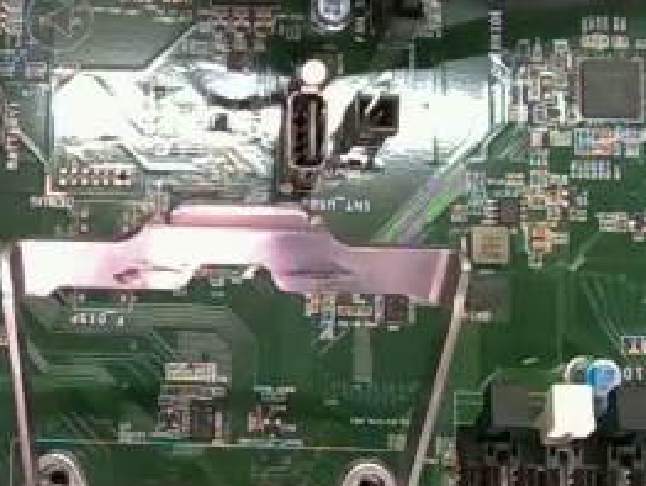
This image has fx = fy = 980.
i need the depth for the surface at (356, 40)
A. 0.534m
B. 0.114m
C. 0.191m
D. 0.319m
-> C
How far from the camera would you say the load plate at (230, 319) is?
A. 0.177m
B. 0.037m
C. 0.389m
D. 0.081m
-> A
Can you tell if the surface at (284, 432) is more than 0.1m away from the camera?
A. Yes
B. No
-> A
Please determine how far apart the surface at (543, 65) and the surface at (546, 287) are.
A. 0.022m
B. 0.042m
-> B
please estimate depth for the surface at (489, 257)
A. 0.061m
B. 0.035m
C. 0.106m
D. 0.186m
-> D
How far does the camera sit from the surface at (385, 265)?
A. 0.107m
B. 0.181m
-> B
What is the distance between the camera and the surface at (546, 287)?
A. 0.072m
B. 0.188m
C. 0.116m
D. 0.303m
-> B
